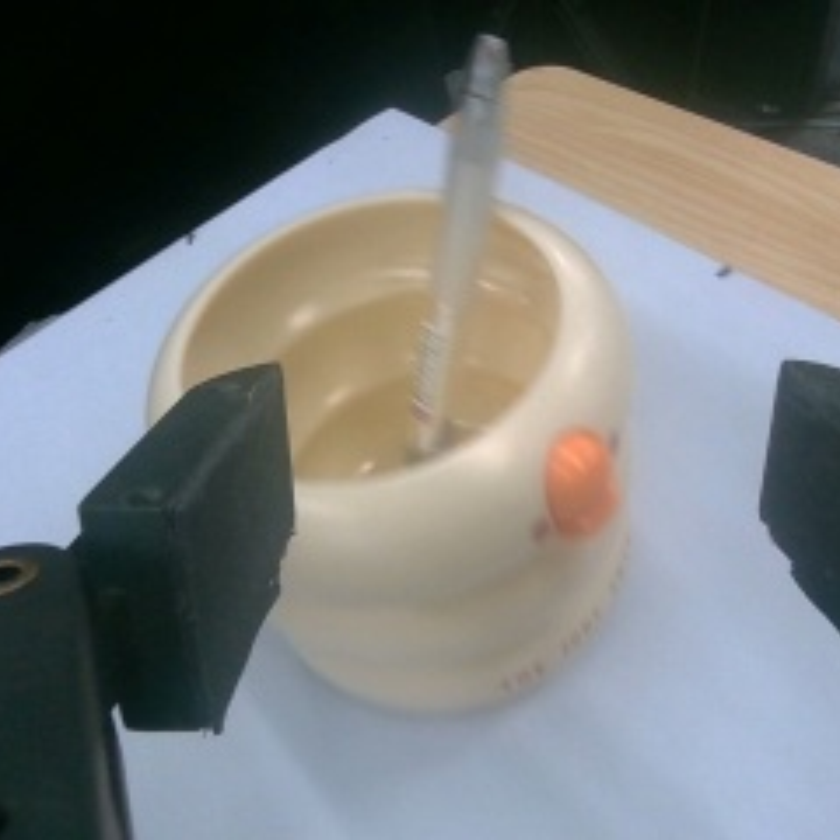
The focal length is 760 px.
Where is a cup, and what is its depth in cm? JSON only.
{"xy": [453, 565], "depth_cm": 13.3}
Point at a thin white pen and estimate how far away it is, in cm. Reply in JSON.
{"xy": [453, 292], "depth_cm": 18.8}
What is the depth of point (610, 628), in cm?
20.8
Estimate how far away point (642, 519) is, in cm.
22.7
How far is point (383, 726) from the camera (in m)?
0.203
